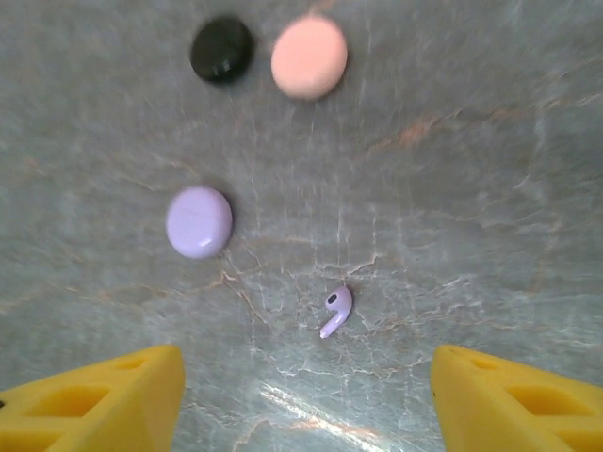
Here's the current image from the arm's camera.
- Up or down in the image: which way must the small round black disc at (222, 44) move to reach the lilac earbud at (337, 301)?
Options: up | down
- down
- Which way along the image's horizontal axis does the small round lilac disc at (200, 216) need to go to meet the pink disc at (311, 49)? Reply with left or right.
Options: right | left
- right
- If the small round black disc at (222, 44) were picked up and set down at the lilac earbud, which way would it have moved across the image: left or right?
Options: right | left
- right
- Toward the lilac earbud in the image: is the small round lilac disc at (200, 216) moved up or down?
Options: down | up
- down
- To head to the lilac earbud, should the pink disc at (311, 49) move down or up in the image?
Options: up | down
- down
